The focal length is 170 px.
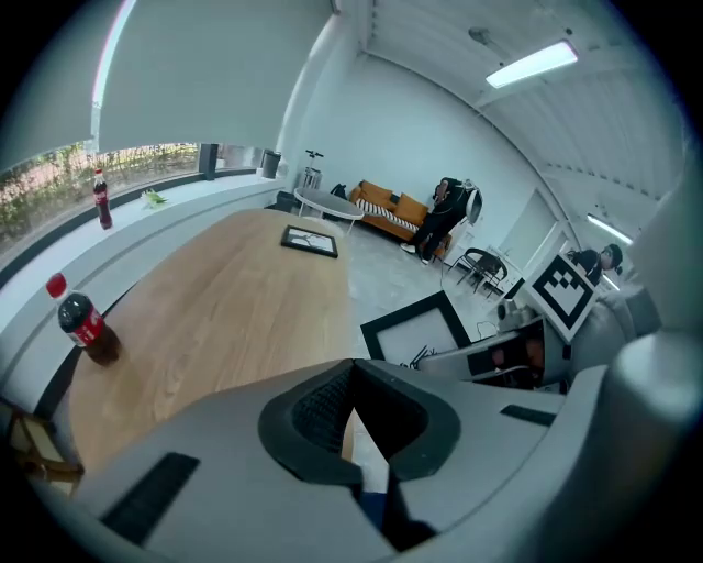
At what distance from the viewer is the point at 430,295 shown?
1890 mm

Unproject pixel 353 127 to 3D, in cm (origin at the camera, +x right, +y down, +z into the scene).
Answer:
(3.4, -250.3, 216.6)

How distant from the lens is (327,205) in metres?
1.285

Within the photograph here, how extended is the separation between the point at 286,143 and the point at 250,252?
190.1cm

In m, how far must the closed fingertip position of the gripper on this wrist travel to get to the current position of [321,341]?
0.253

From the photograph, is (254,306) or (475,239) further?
(475,239)

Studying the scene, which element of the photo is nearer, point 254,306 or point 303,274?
point 254,306

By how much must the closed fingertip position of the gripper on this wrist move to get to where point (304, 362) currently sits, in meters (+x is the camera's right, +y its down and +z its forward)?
(-0.096, 0.106, 0.179)

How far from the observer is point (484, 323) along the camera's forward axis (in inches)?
77.89

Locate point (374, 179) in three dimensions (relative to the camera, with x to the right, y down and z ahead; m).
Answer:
(0.406, -1.754, 2.667)

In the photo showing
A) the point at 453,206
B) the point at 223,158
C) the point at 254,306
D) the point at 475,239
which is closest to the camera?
the point at 254,306

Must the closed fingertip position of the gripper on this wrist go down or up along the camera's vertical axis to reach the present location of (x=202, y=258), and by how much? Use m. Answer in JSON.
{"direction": "up", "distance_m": 0.108}

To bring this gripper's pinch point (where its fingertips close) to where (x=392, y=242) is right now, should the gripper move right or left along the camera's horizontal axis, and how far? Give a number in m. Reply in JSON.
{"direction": "right", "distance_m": 0.701}

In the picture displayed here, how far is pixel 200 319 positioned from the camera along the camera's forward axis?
0.255 metres

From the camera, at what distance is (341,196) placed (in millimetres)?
2363

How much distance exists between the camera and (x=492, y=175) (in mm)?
2375

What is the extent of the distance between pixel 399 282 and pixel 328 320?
1545mm

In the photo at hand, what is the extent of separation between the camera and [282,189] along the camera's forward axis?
6.084 ft

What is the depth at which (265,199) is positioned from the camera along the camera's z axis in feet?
5.074

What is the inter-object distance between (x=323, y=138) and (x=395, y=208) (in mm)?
1736

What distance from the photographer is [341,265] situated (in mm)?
602

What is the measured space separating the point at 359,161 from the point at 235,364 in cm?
314.9

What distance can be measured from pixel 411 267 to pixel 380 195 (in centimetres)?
138.8

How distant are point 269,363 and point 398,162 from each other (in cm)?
324.7

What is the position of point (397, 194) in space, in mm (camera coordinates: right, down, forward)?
(844, -1556, 2792)

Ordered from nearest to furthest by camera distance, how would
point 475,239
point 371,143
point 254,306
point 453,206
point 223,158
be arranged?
point 254,306, point 223,158, point 453,206, point 371,143, point 475,239

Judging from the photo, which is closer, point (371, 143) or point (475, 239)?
point (371, 143)
